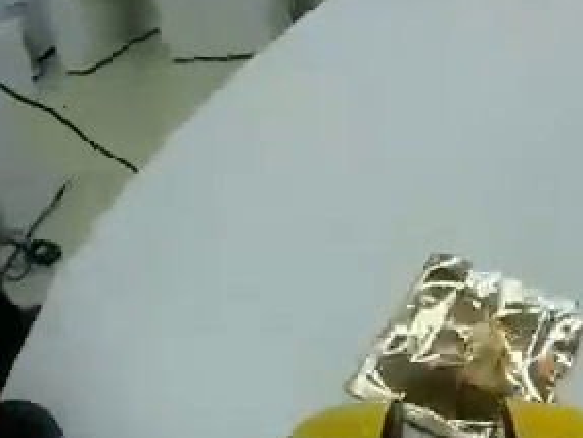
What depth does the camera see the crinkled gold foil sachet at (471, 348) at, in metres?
0.123 m
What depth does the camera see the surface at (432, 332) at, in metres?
0.132 m
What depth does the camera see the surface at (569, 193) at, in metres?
0.176 m
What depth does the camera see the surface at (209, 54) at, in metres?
2.626 m
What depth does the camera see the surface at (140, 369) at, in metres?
0.147 m
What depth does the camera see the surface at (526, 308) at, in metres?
0.129 m
